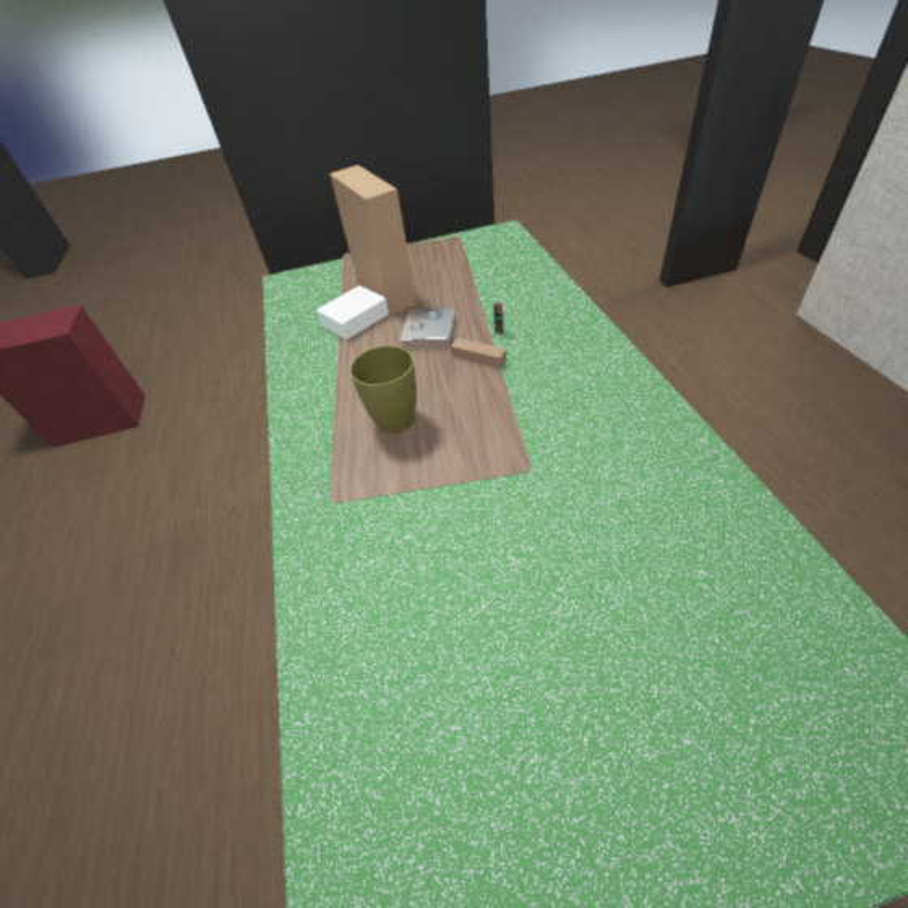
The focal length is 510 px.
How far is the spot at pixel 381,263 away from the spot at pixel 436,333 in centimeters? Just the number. 14.3
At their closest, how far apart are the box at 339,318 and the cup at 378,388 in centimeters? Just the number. 18.3
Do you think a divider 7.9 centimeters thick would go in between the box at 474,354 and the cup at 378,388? Yes
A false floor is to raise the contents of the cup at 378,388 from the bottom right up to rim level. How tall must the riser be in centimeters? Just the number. 8.9
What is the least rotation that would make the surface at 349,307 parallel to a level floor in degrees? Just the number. 1
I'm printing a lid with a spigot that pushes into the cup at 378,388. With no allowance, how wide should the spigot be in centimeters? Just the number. 7.4
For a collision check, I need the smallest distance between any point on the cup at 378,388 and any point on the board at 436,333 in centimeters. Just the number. 12.7
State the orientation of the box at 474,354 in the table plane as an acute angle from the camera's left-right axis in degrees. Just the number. 29
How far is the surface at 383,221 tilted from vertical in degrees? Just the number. 0
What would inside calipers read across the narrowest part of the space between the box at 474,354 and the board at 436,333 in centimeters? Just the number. 1.3
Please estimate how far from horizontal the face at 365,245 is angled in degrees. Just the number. 90
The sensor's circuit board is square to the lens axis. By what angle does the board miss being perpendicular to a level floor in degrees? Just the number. 47
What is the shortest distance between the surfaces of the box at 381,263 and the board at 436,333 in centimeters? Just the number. 3.3
